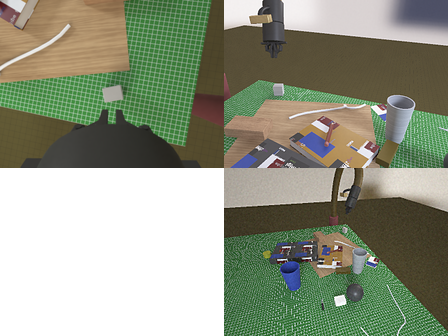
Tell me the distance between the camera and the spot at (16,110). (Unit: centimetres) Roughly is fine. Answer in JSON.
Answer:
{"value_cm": 113}
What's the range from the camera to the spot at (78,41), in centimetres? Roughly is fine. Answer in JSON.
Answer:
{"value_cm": 26}
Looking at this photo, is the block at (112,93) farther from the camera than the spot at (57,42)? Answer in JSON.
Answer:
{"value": false}
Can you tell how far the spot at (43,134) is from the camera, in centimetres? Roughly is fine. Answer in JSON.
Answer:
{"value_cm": 110}
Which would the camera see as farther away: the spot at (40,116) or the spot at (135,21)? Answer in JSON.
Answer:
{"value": "spot at (40,116)"}
